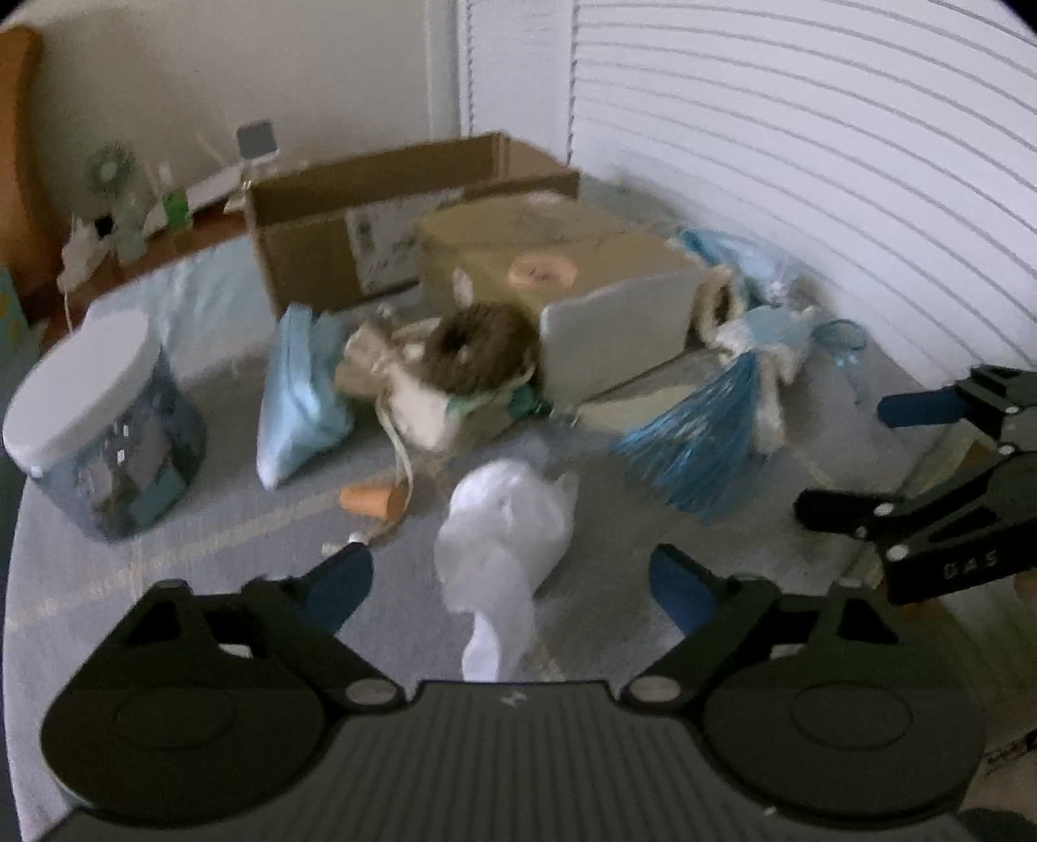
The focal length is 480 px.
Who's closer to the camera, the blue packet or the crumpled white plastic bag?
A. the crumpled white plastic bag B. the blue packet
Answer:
A
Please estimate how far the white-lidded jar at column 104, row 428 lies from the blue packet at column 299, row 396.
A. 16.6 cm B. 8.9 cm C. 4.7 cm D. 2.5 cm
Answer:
B
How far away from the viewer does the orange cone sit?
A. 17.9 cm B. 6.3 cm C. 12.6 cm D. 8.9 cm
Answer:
A
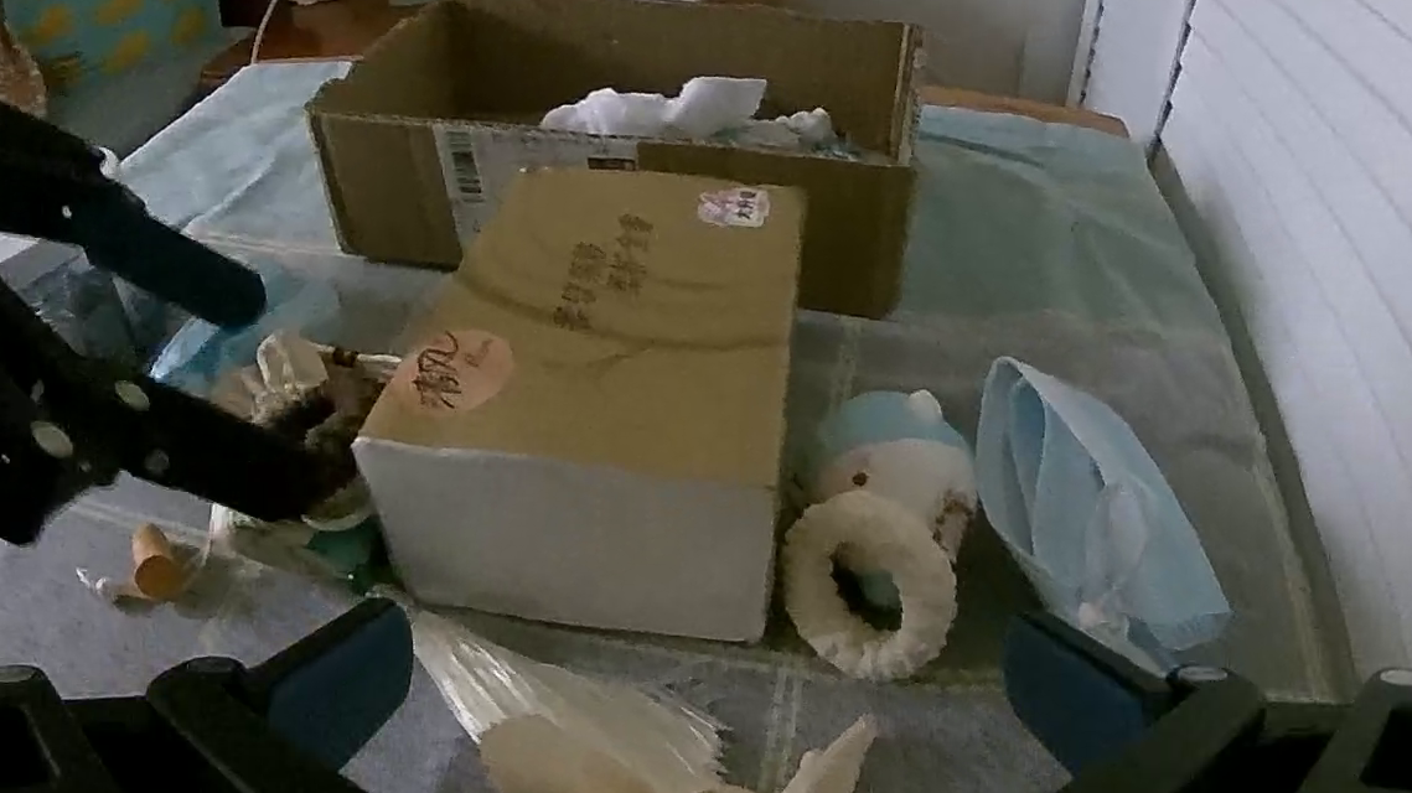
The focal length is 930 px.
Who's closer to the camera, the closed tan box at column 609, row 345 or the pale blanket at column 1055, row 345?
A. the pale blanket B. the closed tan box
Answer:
B
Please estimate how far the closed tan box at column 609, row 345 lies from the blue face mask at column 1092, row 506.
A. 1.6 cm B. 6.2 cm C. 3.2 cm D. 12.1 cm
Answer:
D
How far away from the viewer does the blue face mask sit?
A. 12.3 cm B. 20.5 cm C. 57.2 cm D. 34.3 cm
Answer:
B
